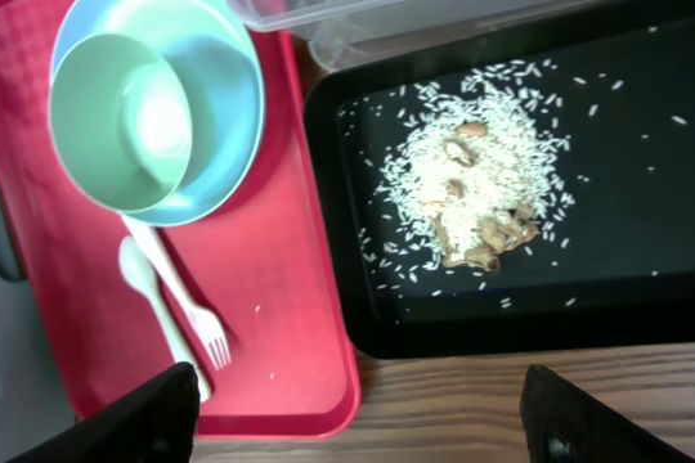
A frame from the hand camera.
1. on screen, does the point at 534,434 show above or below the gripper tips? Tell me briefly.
In the photo, the point at 534,434 is below the gripper tips.
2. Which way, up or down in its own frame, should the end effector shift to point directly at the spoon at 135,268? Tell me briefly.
Go down.
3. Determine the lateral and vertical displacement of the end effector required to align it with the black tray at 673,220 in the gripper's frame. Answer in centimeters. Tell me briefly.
Shift 19.0 cm right and 2.8 cm down.
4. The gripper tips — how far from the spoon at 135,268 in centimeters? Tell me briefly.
The fingertips are 32.5 cm from the spoon.
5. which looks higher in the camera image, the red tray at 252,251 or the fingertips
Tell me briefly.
In the camera image, the red tray at 252,251 appears higher than the fingertips.
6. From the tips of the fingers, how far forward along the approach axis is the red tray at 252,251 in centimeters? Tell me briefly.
22.0 cm or so.
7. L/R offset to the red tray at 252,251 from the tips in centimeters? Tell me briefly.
My estimate is 8.5 cm left.
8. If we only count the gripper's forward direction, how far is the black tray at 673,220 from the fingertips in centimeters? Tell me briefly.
16.0 cm along the approach axis.
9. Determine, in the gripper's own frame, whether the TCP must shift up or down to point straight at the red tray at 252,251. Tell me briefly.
It's down.
